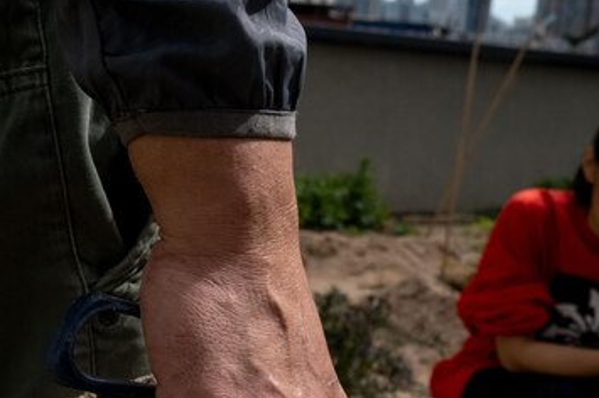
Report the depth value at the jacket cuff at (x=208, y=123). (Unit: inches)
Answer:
approximately 39.2 inches
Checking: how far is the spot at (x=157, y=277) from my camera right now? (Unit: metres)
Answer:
approximately 1.016 metres
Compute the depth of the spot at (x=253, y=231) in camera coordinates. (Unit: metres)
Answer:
approximately 1.007 metres
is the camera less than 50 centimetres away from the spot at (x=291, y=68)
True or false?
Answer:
false
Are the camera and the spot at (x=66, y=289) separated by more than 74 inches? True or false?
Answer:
false
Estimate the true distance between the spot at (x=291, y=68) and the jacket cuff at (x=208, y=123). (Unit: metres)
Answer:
approximately 0.073 metres
